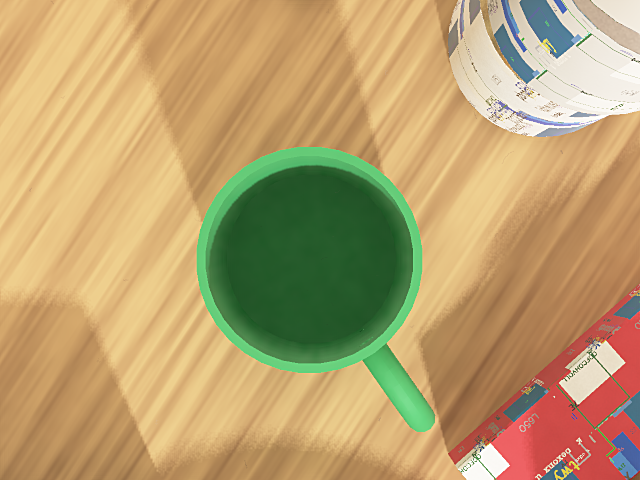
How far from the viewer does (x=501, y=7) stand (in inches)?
14.88

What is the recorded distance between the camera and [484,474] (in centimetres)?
47.7

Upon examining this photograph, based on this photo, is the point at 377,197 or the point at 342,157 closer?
the point at 342,157

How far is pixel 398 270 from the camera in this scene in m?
0.491

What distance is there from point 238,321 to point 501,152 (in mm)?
134

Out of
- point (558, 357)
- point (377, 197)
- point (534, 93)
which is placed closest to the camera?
point (534, 93)

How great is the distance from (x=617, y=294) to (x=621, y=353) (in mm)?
44

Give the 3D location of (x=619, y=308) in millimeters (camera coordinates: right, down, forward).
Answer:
(116, 26, 504)

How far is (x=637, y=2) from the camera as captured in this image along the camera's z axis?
0.271m

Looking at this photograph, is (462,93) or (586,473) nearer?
(586,473)

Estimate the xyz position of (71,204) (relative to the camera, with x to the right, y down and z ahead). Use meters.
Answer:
(-0.098, -0.014, 0.517)

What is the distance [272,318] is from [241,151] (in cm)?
6.7

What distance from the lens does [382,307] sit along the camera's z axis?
0.504 meters

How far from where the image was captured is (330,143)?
20.35 inches

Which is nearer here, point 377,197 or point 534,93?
point 534,93

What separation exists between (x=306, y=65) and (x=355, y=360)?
0.149 metres

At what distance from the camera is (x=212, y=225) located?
1.378 feet

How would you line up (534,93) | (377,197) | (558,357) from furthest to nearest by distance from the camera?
(558,357) → (377,197) → (534,93)

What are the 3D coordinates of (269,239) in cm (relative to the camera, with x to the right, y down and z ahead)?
(-2.0, 0.0, 51.2)

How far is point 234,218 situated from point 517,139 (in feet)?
0.384

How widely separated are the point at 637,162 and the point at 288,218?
140mm

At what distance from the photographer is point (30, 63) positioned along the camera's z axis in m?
0.517

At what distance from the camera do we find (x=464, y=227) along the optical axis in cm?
51.7
